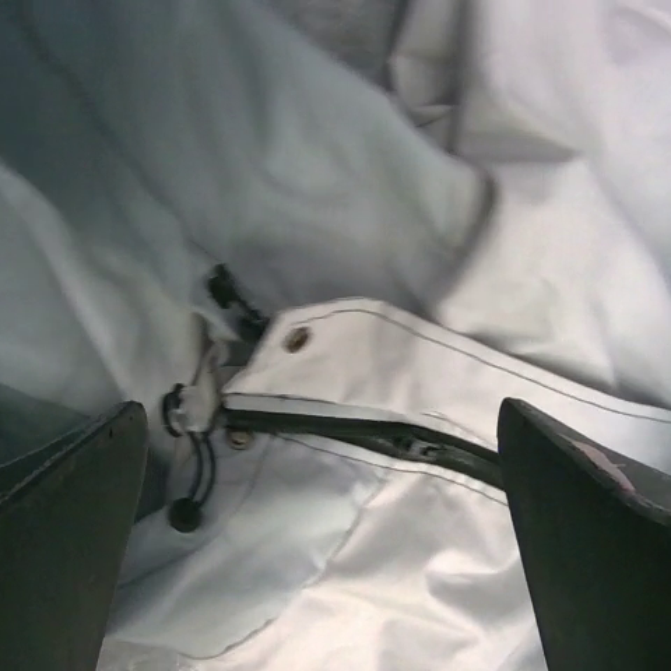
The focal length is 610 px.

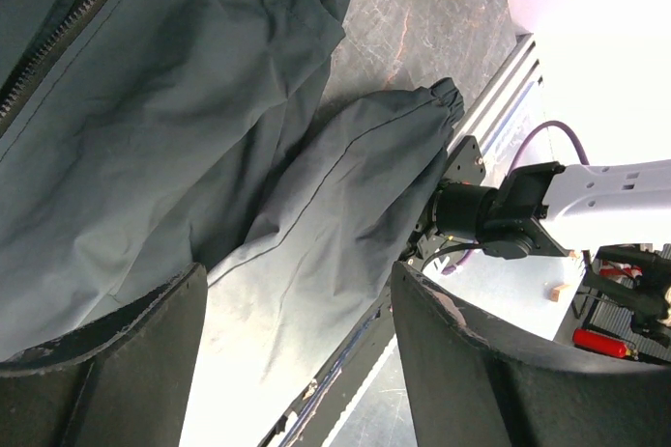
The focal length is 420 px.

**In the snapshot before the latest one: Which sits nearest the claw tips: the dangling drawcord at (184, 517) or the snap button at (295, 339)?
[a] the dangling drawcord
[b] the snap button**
b

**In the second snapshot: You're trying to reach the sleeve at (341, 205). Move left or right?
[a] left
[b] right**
b

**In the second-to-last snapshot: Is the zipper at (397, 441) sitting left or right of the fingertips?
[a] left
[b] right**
b

